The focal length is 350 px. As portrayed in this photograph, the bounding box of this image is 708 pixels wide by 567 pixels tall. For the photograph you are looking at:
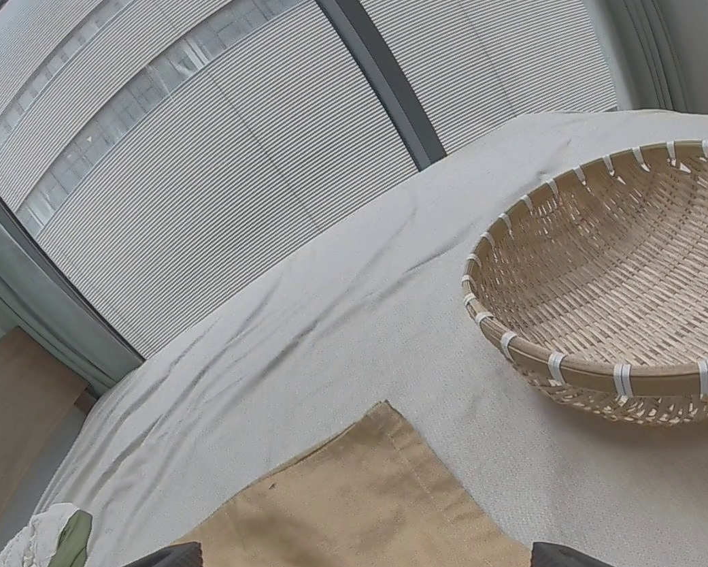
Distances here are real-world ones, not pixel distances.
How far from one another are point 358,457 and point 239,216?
112.8 cm

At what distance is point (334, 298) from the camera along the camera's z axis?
59.8cm

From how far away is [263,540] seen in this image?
243 mm

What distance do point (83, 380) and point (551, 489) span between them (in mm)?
1633

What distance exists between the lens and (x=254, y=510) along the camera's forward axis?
0.910ft

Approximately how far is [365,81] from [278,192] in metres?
0.488

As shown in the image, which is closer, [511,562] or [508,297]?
[511,562]

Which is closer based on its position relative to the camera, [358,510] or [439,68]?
[358,510]

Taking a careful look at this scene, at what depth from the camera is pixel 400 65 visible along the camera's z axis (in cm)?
107.5

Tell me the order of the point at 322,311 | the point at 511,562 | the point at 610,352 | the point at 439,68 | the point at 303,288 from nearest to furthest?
1. the point at 511,562
2. the point at 610,352
3. the point at 322,311
4. the point at 303,288
5. the point at 439,68

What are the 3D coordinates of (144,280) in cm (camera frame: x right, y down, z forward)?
(-80.1, -4.4, 125.9)

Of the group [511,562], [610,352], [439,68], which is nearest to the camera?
[511,562]

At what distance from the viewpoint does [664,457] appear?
136 mm

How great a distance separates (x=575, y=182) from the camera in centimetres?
31.2

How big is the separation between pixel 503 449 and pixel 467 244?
33.8cm

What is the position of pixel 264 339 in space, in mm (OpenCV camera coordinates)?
(-165, 99, 629)

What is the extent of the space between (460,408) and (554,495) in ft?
0.346

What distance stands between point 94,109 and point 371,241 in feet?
3.572

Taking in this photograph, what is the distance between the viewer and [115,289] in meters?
1.251

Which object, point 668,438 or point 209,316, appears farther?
point 209,316

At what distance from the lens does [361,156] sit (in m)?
1.259

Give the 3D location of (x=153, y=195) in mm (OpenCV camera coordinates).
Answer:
(-701, -338, 1173)

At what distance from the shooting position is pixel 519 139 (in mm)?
845
